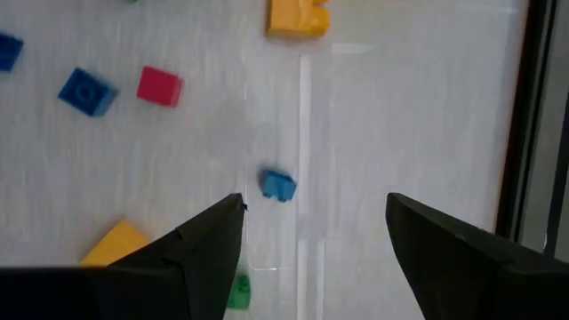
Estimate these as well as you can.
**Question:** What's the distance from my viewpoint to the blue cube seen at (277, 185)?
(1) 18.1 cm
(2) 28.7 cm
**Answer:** 2

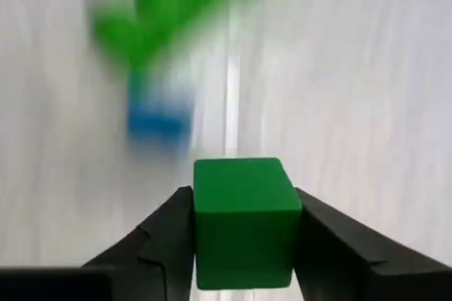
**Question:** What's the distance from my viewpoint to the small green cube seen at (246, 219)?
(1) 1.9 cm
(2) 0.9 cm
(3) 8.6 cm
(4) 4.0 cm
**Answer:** 3

